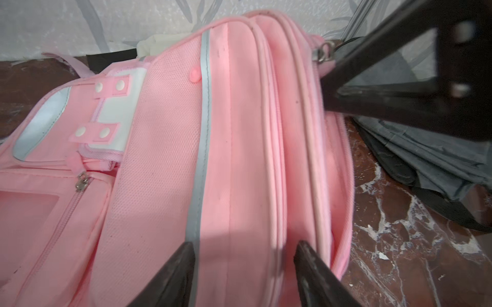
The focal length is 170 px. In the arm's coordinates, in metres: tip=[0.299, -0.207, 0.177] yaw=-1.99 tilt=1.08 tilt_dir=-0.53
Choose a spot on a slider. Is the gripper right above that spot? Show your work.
Slider: pixel (323, 53)
Where the gripper would land: (245, 249)
Error right in the picture: about 0.036 m
Error up in the picture: about 0.092 m
Picture right, in the arm's axes = (cos(yaw), sin(yaw)) = (cos(-1.99), sin(-1.99)) = (-0.407, -0.913)
Picture up, in the arm's axes = (-sin(yaw), cos(yaw)) = (0.913, -0.407)
Move = error right * picture right + error up * picture up = 0.036 * (-0.407, -0.913) + 0.092 * (0.913, -0.407) = (0.069, -0.070) m
Goal = tip + move = (0.299, -0.207) + (0.069, -0.070) = (0.368, -0.277) m
Length of the move = sqrt(0.069^2 + (-0.070)^2) = 0.098 m
Lined up (within 0.02 m)? 0.098 >= 0.02, so no
